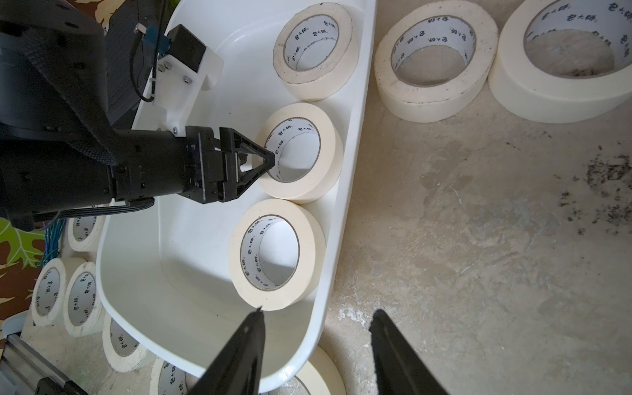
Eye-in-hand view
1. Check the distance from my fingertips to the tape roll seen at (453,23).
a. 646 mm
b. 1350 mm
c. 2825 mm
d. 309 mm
d
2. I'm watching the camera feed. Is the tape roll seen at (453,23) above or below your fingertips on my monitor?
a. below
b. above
b
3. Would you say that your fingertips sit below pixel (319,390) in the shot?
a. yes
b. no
b
